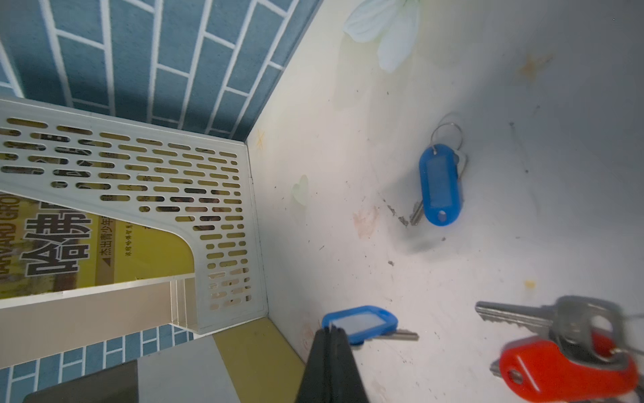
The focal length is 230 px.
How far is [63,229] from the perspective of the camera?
229mm

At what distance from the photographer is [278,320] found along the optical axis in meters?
0.31

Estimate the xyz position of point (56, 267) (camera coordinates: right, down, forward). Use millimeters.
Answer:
(-259, 52, 218)

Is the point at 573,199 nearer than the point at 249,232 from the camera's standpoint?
Yes

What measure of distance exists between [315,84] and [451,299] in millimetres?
231

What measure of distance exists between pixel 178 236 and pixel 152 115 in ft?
0.63

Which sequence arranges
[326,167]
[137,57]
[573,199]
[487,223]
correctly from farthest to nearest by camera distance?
[137,57], [326,167], [487,223], [573,199]

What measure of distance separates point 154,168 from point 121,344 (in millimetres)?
673

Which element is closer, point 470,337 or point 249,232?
point 470,337

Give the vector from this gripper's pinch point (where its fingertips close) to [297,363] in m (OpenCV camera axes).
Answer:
(-0.034, 0.116, 0.167)

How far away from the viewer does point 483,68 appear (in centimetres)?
13.3

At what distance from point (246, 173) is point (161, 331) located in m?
0.67

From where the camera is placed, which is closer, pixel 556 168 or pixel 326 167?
pixel 556 168

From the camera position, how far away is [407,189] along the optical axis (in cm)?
16.9

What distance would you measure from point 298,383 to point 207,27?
0.39 metres

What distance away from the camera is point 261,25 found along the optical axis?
27.6 centimetres

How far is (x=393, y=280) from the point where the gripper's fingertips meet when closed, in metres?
0.10

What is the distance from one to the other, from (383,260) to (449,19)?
6.38 inches

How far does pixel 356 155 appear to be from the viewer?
20.7 centimetres

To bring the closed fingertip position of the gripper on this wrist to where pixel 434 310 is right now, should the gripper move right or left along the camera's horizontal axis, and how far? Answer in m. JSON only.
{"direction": "right", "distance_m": 0.073}

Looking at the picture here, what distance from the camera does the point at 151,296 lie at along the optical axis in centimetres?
43.9

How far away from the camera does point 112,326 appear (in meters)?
0.41

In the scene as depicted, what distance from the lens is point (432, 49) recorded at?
0.511ft

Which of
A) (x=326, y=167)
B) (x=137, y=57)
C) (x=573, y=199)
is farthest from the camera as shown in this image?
(x=137, y=57)

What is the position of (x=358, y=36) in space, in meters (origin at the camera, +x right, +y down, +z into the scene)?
(0.030, -0.146, 0.206)

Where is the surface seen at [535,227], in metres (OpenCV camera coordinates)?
(0.107, 0.009, 0.116)

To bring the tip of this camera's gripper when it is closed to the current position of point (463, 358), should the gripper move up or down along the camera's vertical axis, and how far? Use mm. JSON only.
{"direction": "down", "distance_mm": 35}
